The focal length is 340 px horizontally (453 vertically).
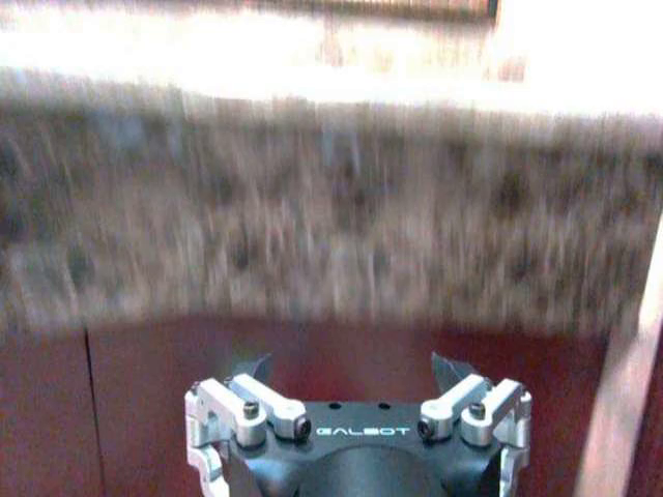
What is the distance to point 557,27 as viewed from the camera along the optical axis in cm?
59.2

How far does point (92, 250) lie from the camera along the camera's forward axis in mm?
387

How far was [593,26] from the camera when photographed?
0.514 meters
